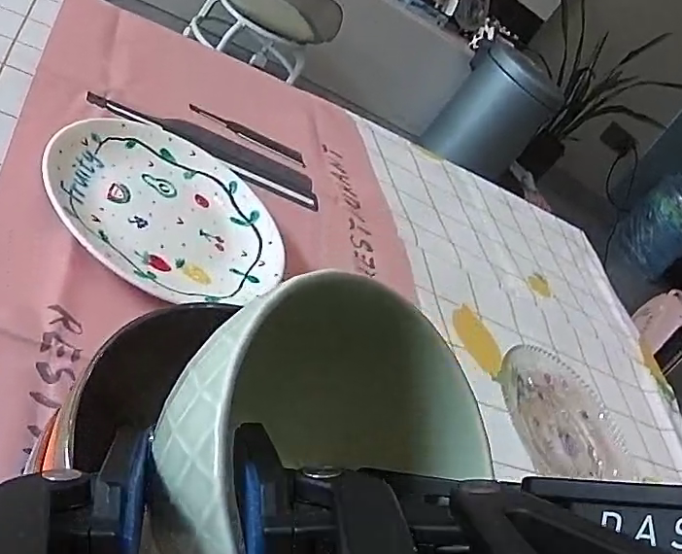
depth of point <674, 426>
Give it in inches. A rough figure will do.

Depth: 27 inches.

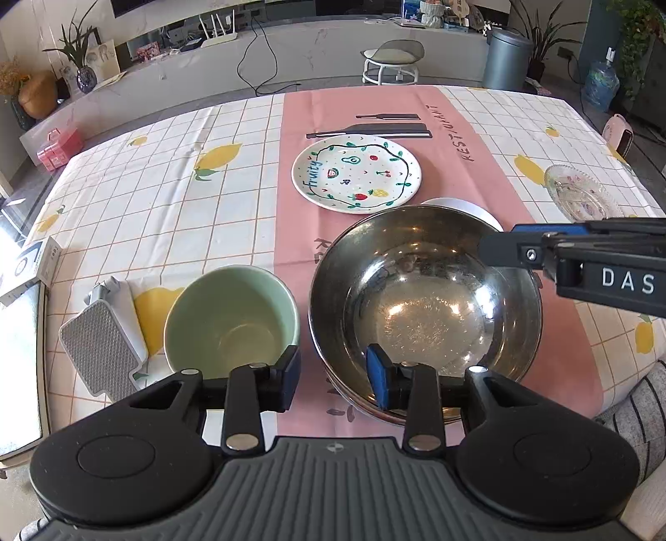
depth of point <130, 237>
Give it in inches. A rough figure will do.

Depth: 13 inches.

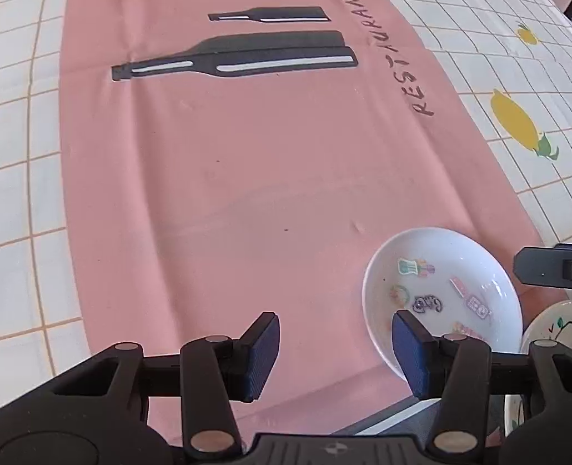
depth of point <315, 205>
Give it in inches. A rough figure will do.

Depth: 9 inches.

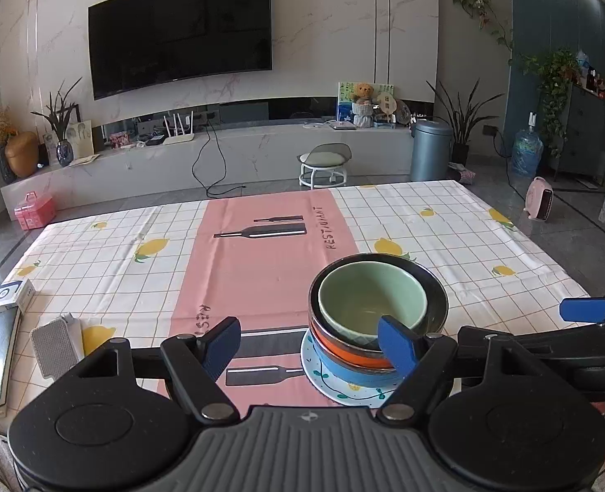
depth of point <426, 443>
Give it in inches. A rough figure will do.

Depth: 2 inches.

